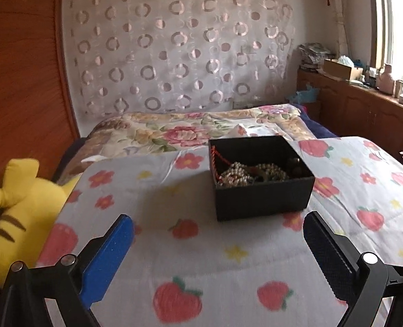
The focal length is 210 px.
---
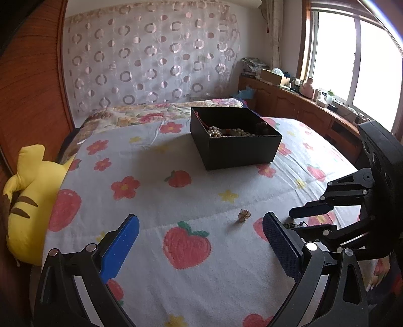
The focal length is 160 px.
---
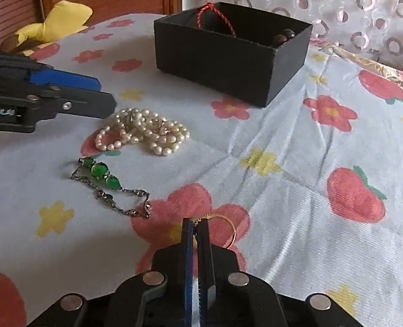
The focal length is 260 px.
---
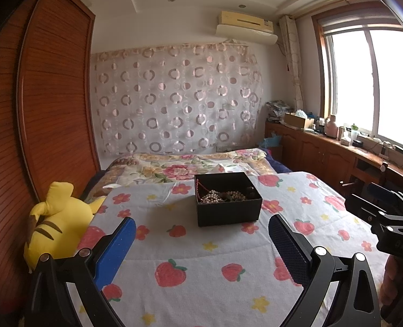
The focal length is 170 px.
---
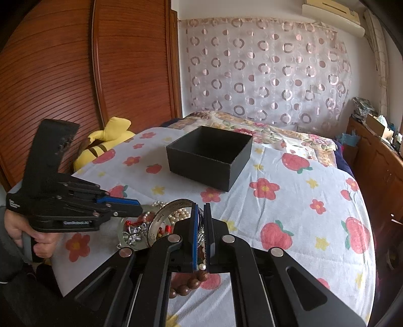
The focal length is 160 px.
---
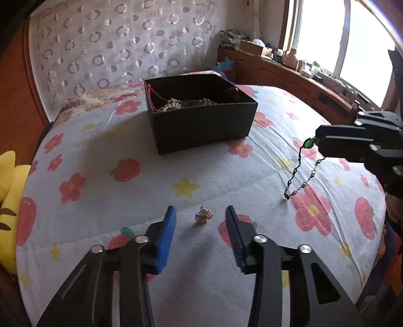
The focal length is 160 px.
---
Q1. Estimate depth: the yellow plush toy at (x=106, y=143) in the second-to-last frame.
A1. 0.65m.

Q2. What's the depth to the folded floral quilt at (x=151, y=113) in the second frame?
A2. Somewhere near 1.09m.

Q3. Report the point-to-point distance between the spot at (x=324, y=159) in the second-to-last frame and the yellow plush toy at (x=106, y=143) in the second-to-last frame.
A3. About 1.31m, straight-line.

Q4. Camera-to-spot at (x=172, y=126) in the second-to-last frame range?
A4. The depth is 1.18m.

